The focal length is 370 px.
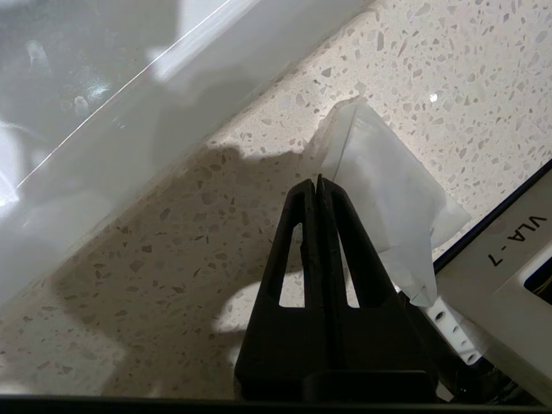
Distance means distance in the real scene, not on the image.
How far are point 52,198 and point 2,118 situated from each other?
0.052 m

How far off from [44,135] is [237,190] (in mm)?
153

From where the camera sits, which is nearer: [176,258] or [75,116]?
[176,258]

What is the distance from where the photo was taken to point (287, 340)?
0.251 feet

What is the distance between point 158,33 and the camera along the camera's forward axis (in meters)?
0.229

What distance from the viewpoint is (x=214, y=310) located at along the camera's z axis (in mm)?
161

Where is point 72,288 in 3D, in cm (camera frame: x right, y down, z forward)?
(-7.4, 3.0, 13.6)

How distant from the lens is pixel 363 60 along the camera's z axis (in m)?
0.142

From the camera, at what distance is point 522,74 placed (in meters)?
0.170

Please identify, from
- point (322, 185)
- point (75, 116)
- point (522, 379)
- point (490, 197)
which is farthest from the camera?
point (522, 379)

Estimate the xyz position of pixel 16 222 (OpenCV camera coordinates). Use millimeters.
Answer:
(-156, 9, 225)

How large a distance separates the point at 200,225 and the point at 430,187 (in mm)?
105

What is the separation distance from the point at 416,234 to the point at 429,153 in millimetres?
38

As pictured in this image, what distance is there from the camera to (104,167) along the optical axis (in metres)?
0.236

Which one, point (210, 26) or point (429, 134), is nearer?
point (429, 134)

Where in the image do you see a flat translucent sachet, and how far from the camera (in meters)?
(386, 173), 0.153 meters

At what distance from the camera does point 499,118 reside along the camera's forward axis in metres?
0.174

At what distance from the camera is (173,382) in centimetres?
16.9
